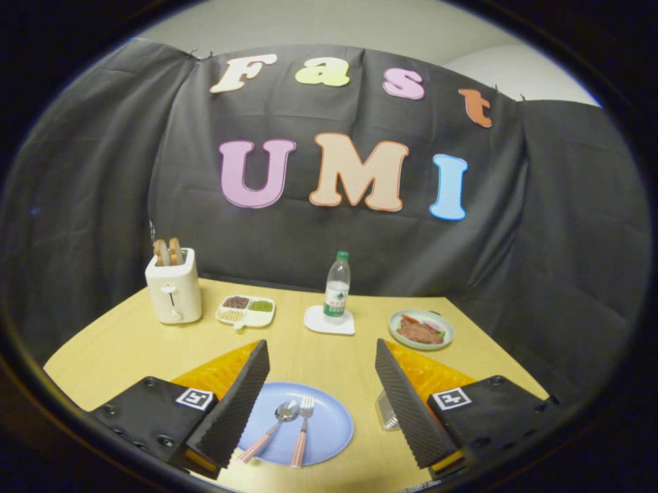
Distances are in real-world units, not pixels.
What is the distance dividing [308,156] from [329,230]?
1.071ft

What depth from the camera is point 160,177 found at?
73.4cm

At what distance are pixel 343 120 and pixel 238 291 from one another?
0.805 meters

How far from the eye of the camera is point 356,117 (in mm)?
725

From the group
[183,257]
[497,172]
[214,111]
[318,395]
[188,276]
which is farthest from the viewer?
[497,172]

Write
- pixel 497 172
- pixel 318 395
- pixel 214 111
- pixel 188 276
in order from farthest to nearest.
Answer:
1. pixel 497 172
2. pixel 214 111
3. pixel 188 276
4. pixel 318 395

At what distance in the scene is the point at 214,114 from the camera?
2.250 ft

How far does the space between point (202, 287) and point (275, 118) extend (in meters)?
0.763

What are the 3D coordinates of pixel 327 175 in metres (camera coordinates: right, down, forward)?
(-0.004, -0.295, 0.778)

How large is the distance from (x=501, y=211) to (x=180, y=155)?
4.700 feet

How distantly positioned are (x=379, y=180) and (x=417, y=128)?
323 millimetres

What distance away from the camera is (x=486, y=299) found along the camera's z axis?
2.906 ft

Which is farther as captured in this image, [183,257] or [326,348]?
[183,257]

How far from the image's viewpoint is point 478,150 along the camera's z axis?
75.3cm

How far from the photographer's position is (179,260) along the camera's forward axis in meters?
0.493

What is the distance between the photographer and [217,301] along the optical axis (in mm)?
607

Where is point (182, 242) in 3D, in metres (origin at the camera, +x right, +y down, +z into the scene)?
(-0.619, -0.025, 0.809)

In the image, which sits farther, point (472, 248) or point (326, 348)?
point (472, 248)

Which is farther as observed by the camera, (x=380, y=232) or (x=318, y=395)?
(x=380, y=232)

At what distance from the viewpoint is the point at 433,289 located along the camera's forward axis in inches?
33.90

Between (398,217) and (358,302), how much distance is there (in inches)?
15.55

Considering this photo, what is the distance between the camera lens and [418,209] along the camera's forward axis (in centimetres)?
81.5

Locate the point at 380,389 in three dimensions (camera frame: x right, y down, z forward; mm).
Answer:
(102, 319, 346)
